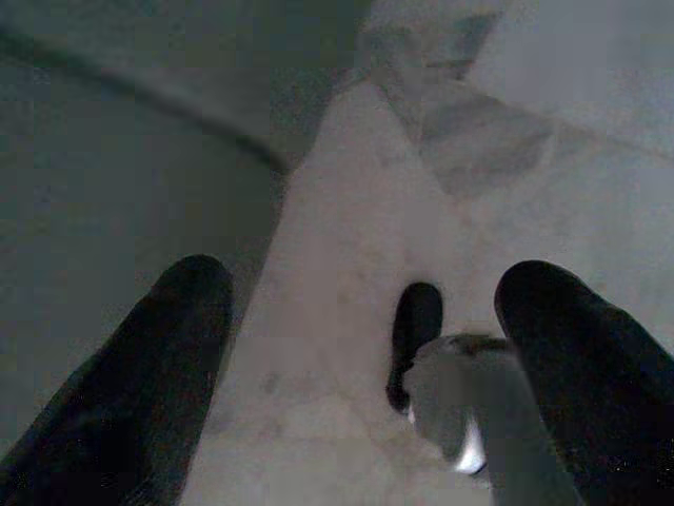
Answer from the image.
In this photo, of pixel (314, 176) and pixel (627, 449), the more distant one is pixel (314, 176).
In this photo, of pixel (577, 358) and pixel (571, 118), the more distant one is pixel (571, 118).
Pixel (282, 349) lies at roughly 66.0cm from the camera.
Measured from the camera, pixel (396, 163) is 65.8cm away.
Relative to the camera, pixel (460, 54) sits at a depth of 65.4cm.
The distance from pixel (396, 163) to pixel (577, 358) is 60.6cm.
